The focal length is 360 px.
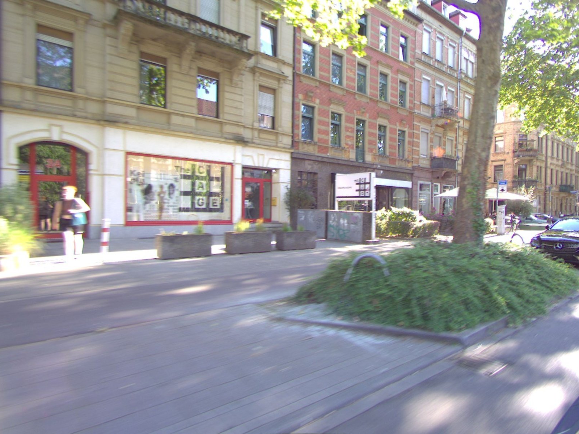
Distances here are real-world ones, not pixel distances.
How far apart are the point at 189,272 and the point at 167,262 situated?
1.31m

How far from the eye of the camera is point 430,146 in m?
27.7

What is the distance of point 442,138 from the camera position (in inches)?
1132

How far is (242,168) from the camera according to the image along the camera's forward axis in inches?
766

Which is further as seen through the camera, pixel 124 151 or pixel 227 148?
pixel 227 148

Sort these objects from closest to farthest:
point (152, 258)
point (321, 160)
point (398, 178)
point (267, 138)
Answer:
point (152, 258) → point (267, 138) → point (321, 160) → point (398, 178)

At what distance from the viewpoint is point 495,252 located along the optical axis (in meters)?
5.93

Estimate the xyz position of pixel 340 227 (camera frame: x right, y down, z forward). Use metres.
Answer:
(2.21, 0.43, 15.32)

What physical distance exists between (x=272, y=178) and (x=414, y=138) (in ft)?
42.1

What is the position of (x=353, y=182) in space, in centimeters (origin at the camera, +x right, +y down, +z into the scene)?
(277, -142, 1533)

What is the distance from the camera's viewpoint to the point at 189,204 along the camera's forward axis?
666 inches

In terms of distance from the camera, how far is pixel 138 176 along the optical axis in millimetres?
15361

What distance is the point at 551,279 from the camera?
642cm

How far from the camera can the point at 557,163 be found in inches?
1808

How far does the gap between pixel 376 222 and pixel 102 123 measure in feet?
40.9

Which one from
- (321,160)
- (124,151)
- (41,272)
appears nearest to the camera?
(41,272)

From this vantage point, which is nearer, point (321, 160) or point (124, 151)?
point (124, 151)

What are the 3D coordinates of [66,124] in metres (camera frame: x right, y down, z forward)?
(-8.00, -3.19, 13.29)

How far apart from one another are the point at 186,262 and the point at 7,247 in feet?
11.8

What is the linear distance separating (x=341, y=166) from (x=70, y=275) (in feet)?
55.6

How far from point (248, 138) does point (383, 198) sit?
448 inches

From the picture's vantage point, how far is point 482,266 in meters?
5.52

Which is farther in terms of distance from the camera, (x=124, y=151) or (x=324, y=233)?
(x=324, y=233)
